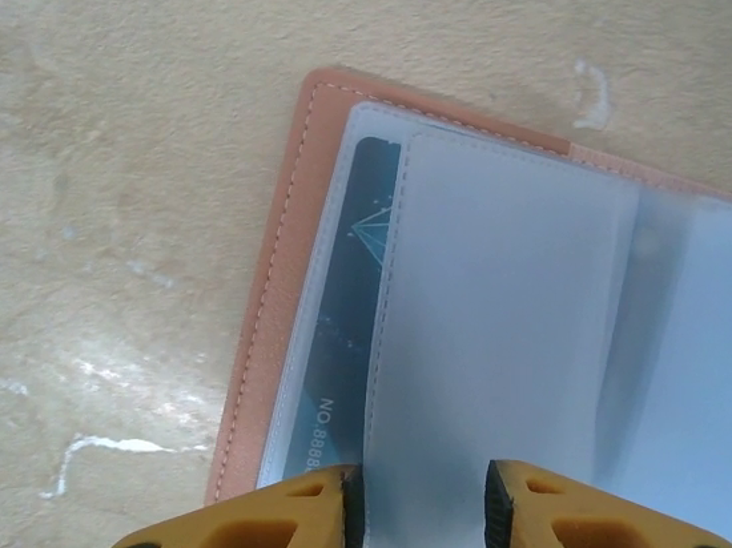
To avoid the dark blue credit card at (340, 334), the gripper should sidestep right.
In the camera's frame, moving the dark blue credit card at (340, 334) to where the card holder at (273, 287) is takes 0.6 inches left, 0.4 inches up and 0.1 inches forward.
